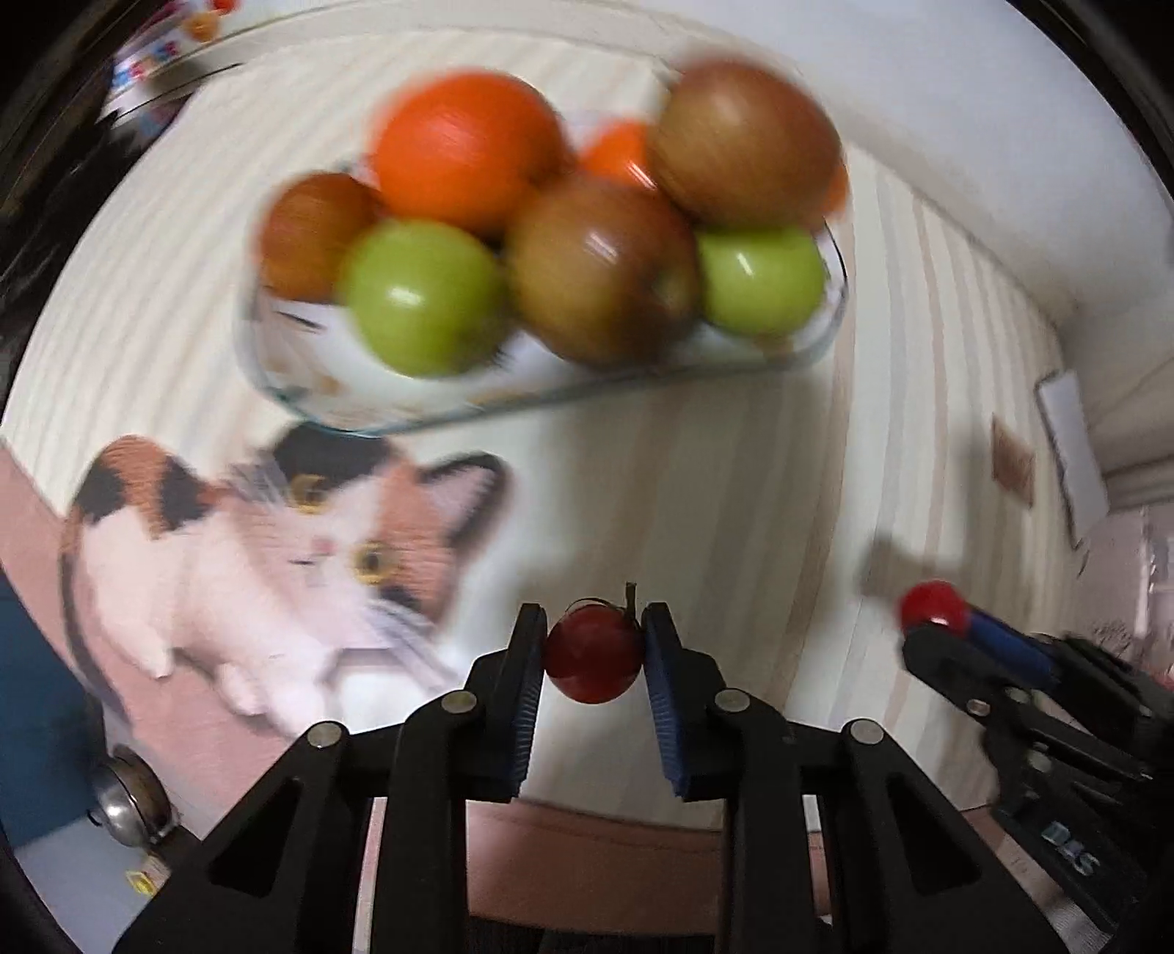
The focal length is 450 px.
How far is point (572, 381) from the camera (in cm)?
15.9
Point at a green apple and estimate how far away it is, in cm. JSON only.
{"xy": [422, 289], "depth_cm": 11.8}
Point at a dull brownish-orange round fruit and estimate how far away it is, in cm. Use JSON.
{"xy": [315, 220], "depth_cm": 11.2}
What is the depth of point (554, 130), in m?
0.12
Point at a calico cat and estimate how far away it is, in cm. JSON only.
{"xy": [303, 577], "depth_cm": 15.0}
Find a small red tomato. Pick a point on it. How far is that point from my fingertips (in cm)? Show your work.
Where the fingertips would meet: pixel (590, 615), depth ≈ 13.1 cm
Small red tomato: pixel (593, 654), depth ≈ 10.9 cm
Forward = object depth − fingertip depth = 10.9 − 13.1 = -2.2 cm
Right of the fingertips ≈ 0.1 cm
Down from the fingertips ≈ 0.5 cm
Total distance = √(forward² + right² + down²) = √((-2.2)² + 0.1² + 0.5²) = 2.3 cm
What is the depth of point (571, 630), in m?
0.11
